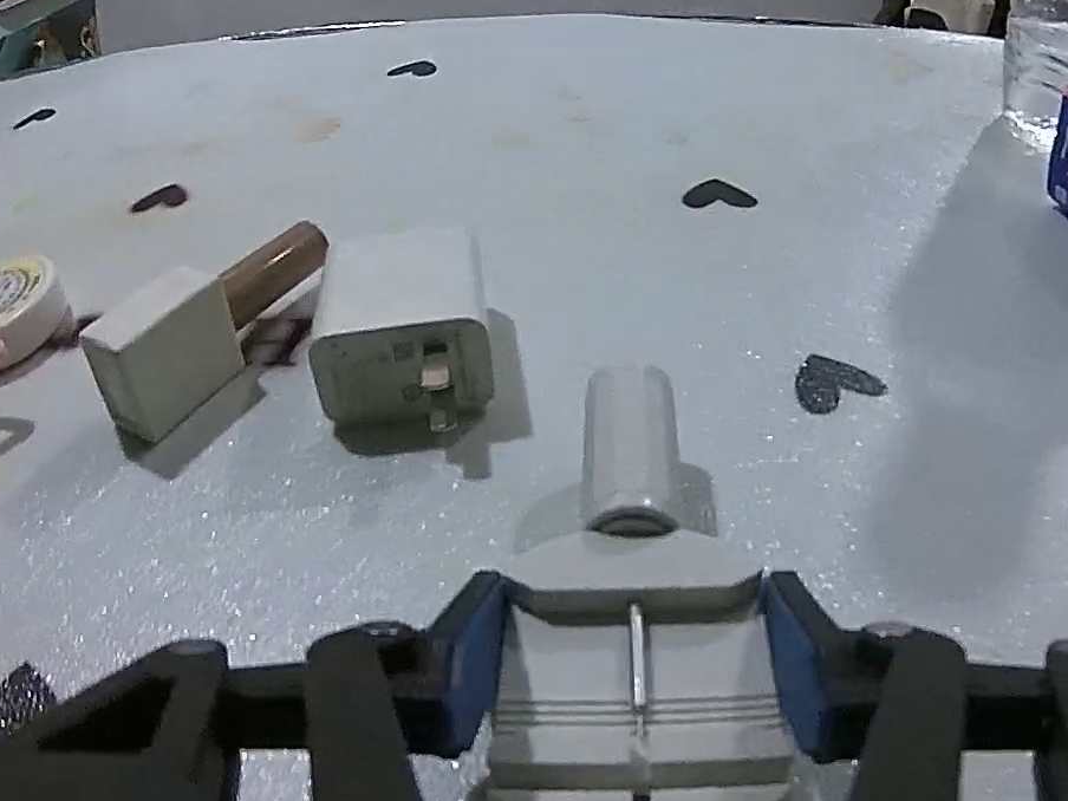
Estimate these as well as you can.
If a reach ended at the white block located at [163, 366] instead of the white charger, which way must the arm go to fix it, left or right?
right

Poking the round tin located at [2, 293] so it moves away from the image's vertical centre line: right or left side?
right

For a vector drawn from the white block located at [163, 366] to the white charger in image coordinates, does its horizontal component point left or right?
right

